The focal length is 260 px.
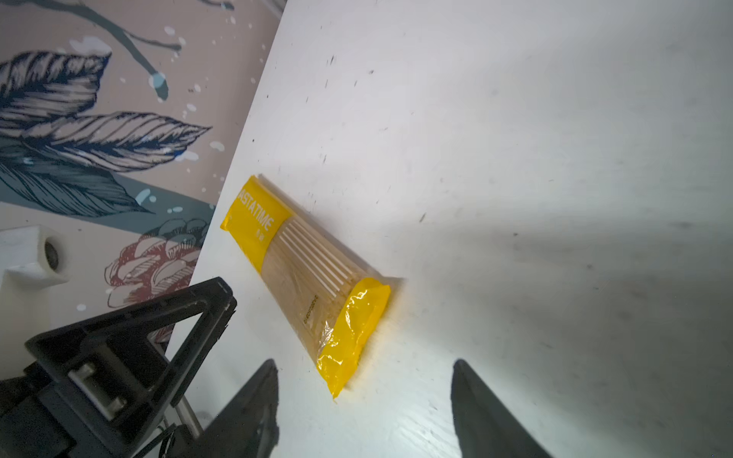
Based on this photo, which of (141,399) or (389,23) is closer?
(141,399)

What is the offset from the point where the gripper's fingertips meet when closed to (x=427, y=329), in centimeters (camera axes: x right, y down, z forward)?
(4.6, 2.0, 9.0)

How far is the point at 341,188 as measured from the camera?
11.09 inches

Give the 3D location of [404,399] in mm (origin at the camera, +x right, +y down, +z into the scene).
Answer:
(28, 115, 182)

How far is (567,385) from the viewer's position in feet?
0.44

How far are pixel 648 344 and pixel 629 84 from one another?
0.14 metres

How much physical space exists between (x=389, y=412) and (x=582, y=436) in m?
0.11

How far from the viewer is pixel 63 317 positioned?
407 millimetres

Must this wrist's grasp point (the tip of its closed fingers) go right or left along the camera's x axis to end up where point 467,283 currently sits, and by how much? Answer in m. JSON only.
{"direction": "right", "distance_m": 0.071}

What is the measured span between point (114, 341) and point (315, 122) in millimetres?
293

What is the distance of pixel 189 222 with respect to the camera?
1.697ft

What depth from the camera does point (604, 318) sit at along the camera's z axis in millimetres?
131

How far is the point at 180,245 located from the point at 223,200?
0.14 meters

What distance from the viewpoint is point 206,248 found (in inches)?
18.37

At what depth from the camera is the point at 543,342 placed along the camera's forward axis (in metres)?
0.14

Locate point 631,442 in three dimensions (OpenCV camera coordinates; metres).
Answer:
(0.120, 0.092, 0.116)

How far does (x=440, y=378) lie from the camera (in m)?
0.17

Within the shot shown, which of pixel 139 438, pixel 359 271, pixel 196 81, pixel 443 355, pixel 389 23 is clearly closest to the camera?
pixel 139 438

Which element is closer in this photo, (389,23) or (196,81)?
(389,23)

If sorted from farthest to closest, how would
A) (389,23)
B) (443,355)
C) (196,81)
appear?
(196,81) → (389,23) → (443,355)

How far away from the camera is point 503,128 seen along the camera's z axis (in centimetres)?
18.9

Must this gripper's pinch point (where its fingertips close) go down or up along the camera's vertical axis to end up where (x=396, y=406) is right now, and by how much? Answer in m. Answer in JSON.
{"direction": "down", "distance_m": 0.071}

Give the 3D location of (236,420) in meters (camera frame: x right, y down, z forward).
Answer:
(-0.033, 0.047, 0.066)

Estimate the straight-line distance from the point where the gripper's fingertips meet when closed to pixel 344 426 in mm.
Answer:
149

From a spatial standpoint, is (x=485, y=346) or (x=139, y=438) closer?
(x=139, y=438)

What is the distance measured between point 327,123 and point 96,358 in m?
0.29

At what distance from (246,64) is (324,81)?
31.3cm
